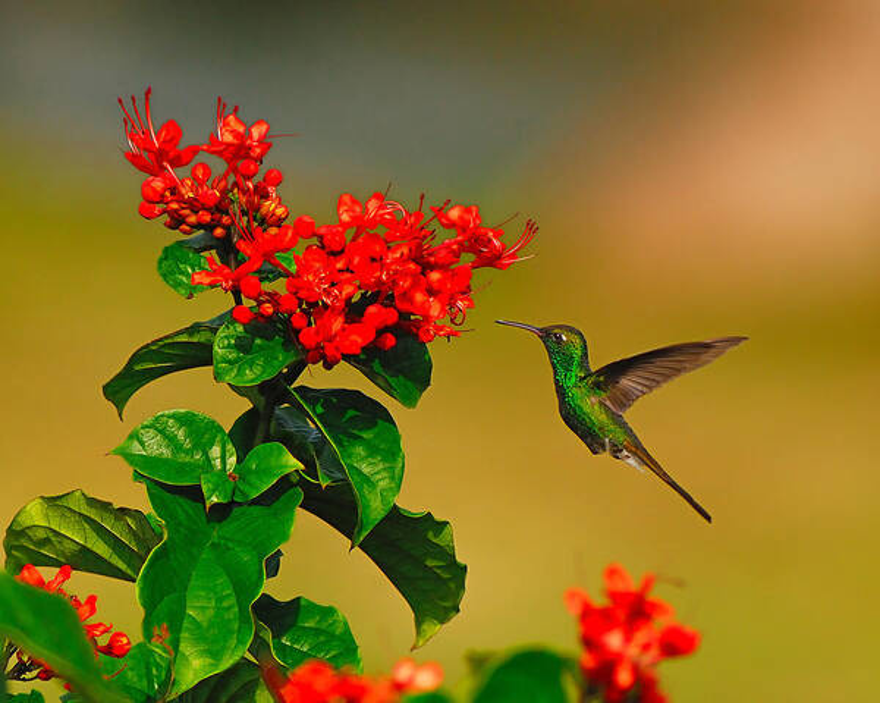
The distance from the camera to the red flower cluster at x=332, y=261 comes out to 544 mm.
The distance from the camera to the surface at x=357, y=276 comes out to 544 mm.
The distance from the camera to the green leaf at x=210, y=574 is 529 mm.
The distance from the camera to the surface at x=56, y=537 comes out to 580 mm.
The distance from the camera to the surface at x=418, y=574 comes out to 583 mm.
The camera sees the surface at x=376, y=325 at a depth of 544 mm.
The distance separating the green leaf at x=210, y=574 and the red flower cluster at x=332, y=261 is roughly 111 mm.
